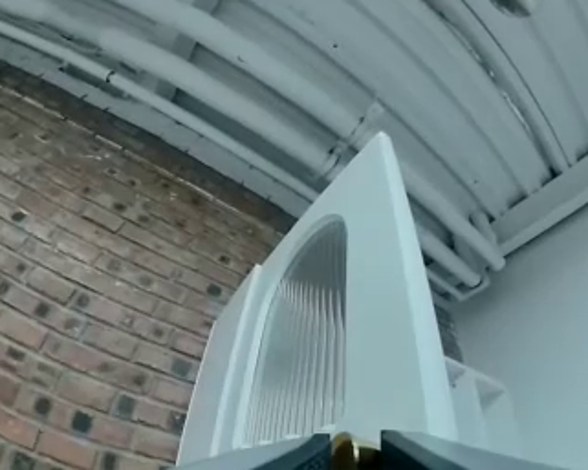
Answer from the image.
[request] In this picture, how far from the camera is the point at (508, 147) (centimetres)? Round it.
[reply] About 117 centimetres.
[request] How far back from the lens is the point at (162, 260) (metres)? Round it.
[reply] About 0.75 metres.
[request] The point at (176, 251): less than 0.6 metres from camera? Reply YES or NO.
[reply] NO.
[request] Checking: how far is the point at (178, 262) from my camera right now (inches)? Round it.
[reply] About 31 inches.
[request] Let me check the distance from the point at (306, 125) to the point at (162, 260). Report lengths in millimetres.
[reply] About 654 millimetres.
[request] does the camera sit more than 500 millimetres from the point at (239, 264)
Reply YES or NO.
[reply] YES.
